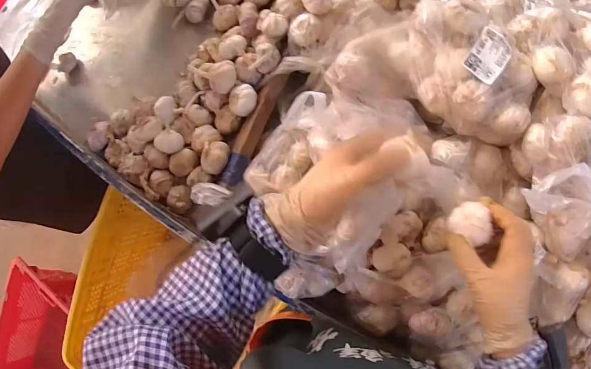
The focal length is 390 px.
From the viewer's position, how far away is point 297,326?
501 mm

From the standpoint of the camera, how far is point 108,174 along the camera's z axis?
546mm

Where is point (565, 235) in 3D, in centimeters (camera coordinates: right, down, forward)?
(29.5, 5.5, 34.7)

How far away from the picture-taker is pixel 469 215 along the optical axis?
1.139ft

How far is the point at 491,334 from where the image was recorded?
0.32 m

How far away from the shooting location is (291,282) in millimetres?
463

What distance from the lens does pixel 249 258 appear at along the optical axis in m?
0.35

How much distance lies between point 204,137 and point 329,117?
215mm

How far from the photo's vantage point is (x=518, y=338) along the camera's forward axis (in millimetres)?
307

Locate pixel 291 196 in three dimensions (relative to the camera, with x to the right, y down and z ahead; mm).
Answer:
(-4, 11, 352)

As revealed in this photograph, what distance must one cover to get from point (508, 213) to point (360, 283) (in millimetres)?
184

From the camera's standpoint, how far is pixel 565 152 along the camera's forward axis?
318 mm

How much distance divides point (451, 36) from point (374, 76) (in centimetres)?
11.4

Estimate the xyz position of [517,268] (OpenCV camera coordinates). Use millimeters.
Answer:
(209, 81, 316)

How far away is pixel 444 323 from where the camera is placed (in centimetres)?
41.9
